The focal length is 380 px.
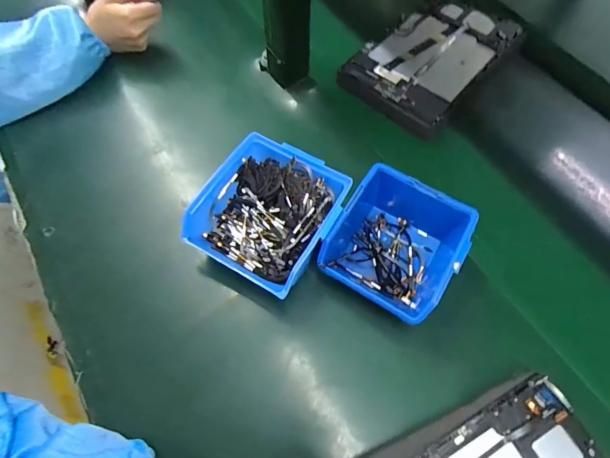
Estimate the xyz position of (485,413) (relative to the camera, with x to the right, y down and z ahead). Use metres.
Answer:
(0.153, 0.156, 0.323)

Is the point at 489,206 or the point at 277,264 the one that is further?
the point at 489,206

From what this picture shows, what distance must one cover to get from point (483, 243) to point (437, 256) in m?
0.062

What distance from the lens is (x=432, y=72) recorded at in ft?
1.700

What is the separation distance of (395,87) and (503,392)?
377 mm

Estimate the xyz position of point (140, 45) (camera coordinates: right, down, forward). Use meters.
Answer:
(-0.245, -0.273, 0.567)

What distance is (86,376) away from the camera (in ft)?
1.188

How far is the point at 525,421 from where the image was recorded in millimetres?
320

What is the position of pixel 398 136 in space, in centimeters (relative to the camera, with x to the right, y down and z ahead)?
(12.3, -12.1, 49.9)

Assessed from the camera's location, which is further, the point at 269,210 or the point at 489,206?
the point at 489,206

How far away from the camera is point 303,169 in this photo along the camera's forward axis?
1.306 ft

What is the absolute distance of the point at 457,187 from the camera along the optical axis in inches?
18.11

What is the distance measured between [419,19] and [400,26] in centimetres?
3.2

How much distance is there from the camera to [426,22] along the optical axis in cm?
57.2

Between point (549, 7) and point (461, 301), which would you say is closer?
point (461, 301)

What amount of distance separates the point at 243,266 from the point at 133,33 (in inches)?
15.64

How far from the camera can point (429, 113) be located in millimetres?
489

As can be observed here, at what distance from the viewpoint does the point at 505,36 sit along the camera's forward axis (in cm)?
55.2

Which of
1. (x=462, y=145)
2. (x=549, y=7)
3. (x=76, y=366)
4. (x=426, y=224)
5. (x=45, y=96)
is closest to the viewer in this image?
(x=76, y=366)

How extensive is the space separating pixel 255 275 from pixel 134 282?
16.6 centimetres

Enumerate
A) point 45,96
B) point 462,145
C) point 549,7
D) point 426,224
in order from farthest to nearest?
point 549,7, point 45,96, point 462,145, point 426,224

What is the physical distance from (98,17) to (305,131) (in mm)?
350

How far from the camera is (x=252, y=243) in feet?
1.291
